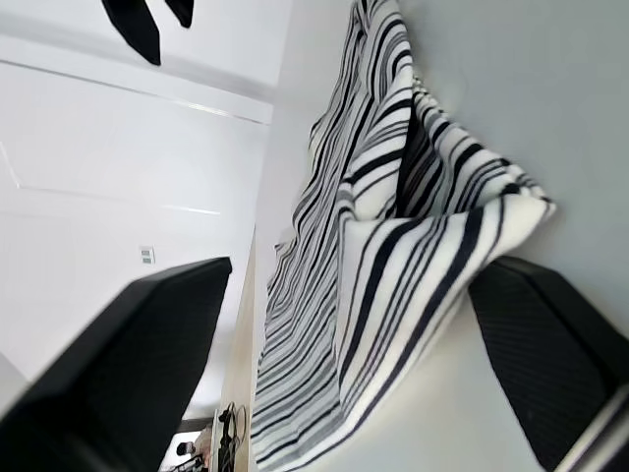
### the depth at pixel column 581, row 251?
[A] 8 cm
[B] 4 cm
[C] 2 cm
[A] 8 cm

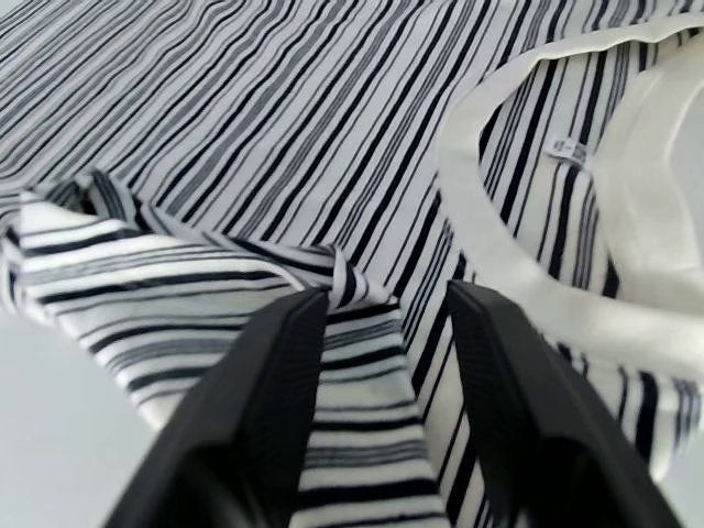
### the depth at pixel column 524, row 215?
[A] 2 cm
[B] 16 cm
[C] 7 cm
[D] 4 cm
[B] 16 cm

